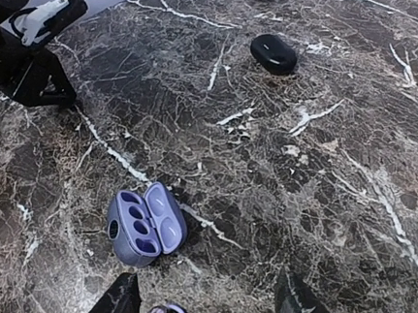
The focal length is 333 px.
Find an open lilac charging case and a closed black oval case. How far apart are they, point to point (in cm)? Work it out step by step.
Open lilac charging case: pixel (145, 223), depth ≈ 23.9 cm
Closed black oval case: pixel (274, 54), depth ≈ 35.2 cm
Offset across the image ≈ 19.2 cm
Depth offset = 35.2 - 23.9 = 11.3 cm
Distance = sqrt(offset across the image^2 + depth offset^2) = sqrt(19.2^2 + 11.3^2) = 22.3 cm
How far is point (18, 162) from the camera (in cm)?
34.9
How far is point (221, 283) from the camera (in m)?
0.22
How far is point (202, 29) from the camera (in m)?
0.46
